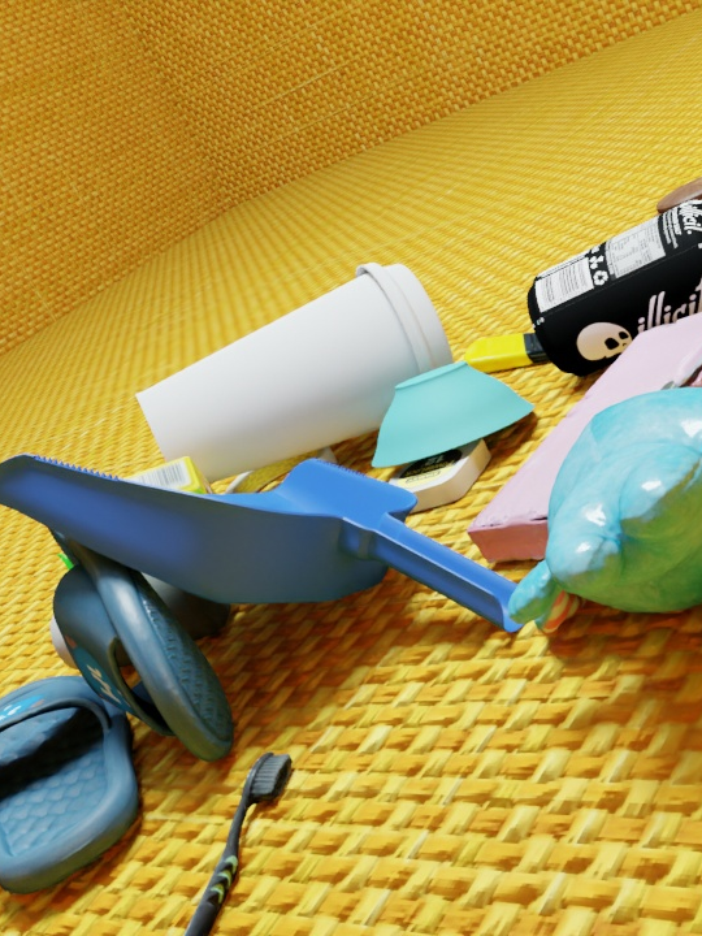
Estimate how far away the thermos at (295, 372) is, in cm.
90.5
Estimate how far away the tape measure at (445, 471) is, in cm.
80.3
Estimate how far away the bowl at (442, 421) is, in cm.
83.6
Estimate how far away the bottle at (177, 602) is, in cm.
76.9
